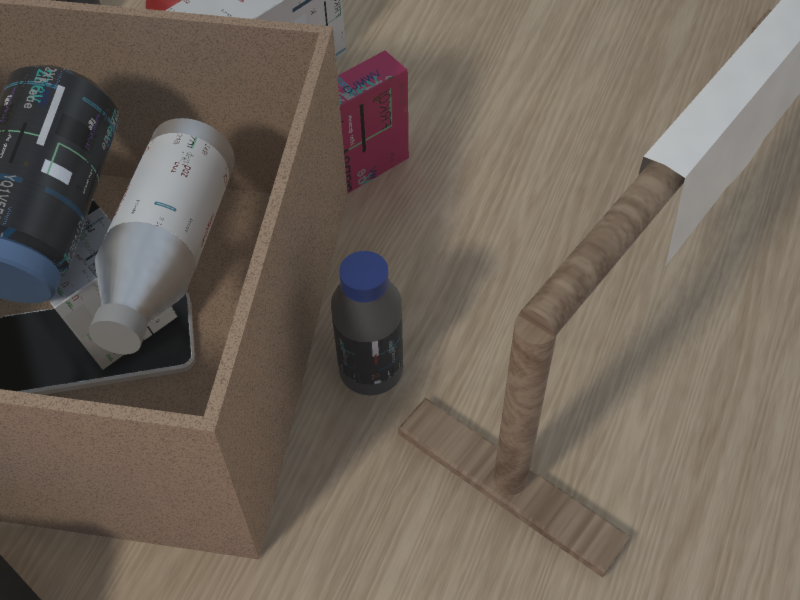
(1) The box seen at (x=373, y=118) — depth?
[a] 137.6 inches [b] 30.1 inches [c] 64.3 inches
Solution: [b]
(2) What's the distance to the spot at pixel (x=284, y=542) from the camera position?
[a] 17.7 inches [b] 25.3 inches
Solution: [b]
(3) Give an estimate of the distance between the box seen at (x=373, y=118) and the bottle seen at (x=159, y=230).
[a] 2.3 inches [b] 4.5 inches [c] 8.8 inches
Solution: [c]
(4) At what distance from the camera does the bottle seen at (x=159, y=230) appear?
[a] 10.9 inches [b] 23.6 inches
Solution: [b]
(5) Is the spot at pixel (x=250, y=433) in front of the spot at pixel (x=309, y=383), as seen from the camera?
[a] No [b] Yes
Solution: [b]
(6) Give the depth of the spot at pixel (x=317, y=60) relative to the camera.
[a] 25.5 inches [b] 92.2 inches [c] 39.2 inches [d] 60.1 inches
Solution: [a]
